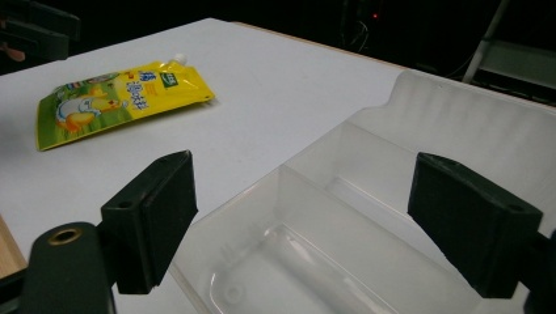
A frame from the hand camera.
Operator: Does the camera see the pouch at (118, 98) from a shorter distance than the surface at (483, 77)?
A. No
B. Yes
Robot: B
Operator: Which one is less deep in the scene, the surface at (337, 280) or the surface at (531, 75)?
A. the surface at (531, 75)
B. the surface at (337, 280)
Robot: B
Operator: Check whether the distance from the camera to the surface at (450, 89) exceeds 0.13 metres.
A. No
B. Yes
Robot: B
Operator: How far from the camera would you say the surface at (488, 228) is?
A. 0.031 metres
B. 0.067 metres
Robot: B
Operator: By what amount is the surface at (106, 35) deeper than the surface at (85, 182)?
A. 0.381 metres
B. 1.765 metres
C. 0.820 metres
Robot: C
Operator: Tell me the distance between the surface at (488, 228) and the surface at (85, 182).
A. 0.487 metres
B. 0.193 metres
C. 0.773 metres
D. 0.307 metres
Robot: D
